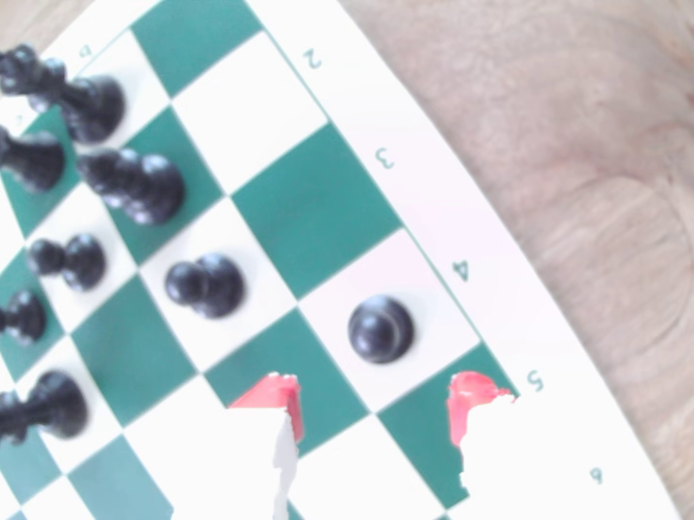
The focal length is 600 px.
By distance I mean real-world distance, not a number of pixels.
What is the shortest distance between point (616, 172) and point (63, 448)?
20.3 centimetres

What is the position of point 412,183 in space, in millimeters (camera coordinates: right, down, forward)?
(18, -21, 163)

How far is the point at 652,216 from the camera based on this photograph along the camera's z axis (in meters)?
0.15

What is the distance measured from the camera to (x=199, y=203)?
0.17m

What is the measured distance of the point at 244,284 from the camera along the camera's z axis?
0.554ft

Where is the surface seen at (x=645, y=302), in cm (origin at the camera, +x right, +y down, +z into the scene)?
(8.6, 1.2, 15.5)

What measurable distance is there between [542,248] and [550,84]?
0.160 feet

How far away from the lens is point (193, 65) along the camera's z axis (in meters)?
0.17

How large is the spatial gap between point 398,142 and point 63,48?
131 millimetres

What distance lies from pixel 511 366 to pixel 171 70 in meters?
0.14

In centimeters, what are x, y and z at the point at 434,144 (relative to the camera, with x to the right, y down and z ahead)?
(2.4, -3.2, 16.2)

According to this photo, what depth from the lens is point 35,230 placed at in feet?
0.59

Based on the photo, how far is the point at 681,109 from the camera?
0.15 meters

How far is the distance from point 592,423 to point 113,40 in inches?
7.81

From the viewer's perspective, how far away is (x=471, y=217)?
161 millimetres

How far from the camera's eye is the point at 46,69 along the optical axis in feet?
0.45

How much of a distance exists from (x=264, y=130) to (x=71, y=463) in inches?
5.23

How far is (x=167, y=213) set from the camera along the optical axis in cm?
17.0
